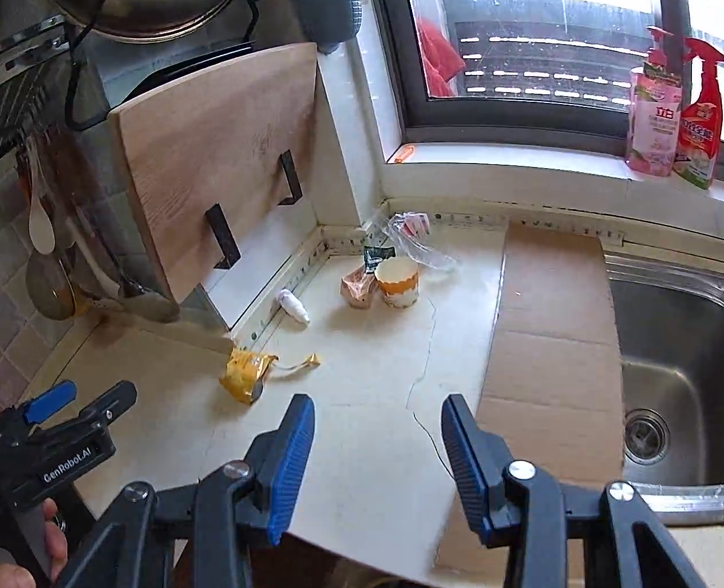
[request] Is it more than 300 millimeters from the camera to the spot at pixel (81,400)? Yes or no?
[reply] Yes
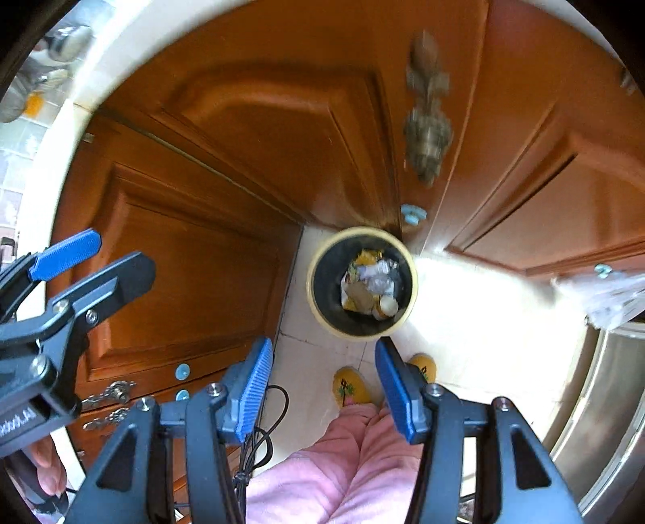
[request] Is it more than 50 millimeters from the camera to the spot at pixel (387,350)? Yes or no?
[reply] Yes
